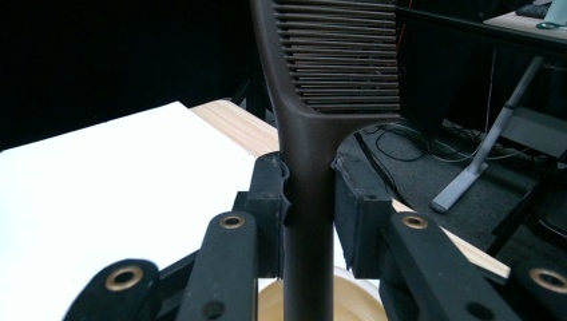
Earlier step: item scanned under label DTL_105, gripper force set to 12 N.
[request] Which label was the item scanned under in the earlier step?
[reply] The item was scanned under label DTL_105.
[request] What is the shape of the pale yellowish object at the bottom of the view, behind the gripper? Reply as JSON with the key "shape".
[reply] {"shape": "round"}
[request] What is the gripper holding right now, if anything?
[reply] The gripper is holding a dark brown comb by its handle.
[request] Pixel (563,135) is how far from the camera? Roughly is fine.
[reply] 1137mm
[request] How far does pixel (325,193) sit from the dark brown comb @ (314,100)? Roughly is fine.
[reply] 30mm
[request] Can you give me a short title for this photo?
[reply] Robot gripper holding a comb
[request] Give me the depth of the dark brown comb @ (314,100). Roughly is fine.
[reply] 95mm
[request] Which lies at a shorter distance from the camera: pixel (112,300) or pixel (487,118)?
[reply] Pixel (112,300)
